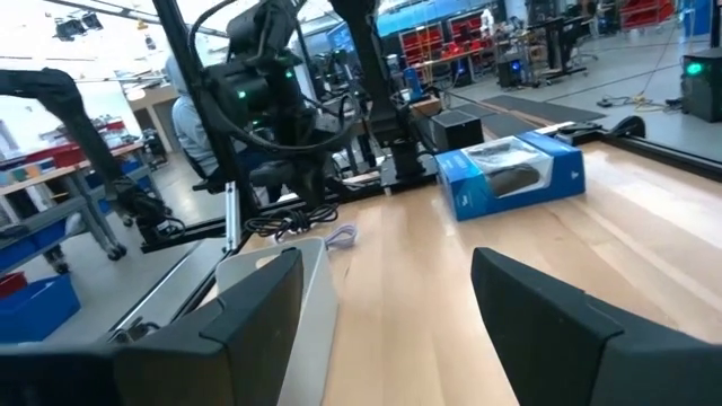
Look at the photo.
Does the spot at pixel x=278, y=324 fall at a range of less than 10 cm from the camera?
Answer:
Yes
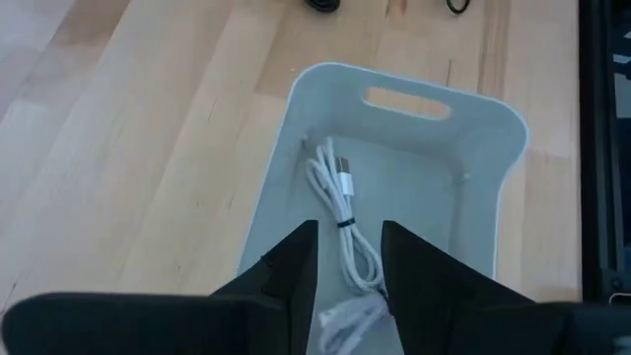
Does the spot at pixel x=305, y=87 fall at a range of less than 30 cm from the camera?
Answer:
Yes
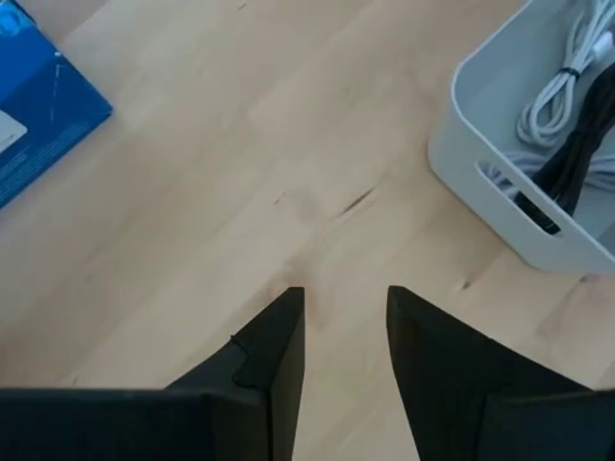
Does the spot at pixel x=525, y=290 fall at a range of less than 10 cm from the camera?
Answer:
No
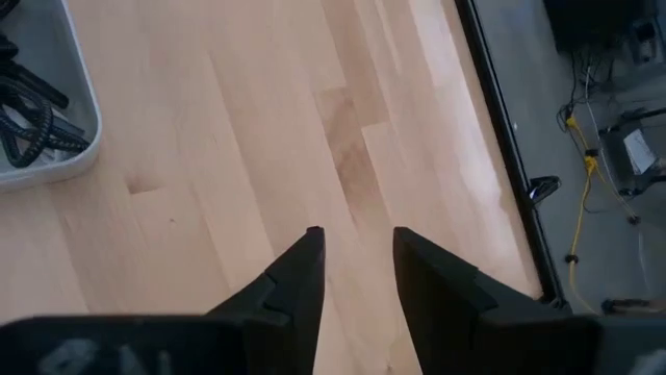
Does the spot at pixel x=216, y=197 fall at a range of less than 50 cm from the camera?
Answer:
Yes
